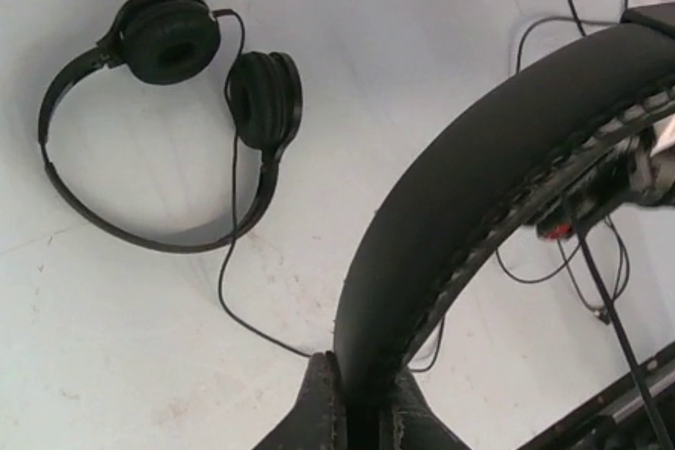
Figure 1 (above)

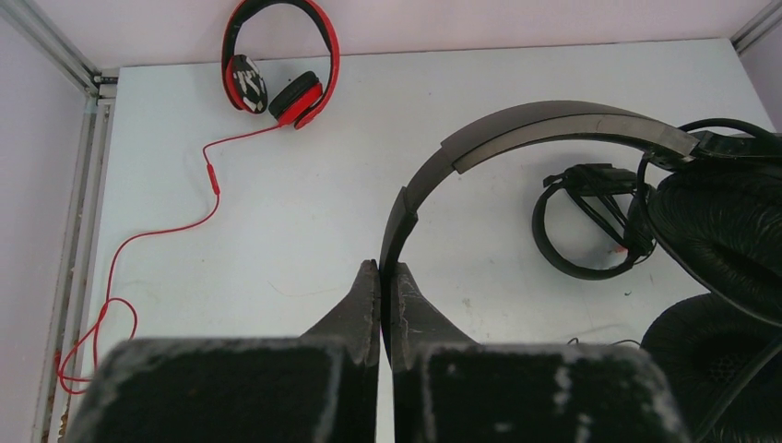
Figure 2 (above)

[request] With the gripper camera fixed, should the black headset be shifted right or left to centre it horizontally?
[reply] left
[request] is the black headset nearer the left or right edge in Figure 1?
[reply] left
